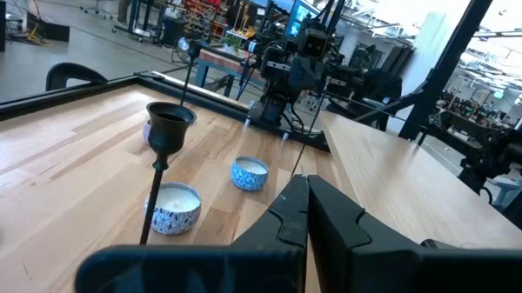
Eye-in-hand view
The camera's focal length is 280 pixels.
Compared with panning right, does panning the camera left carry more or less chance of the small black metal candlestick holder at (172, 116) blocking the middle of the view?
More.
If this photo were printed across a two-page spread, which page would the small black metal candlestick holder at (172, 116) be on, left or right?
Left.
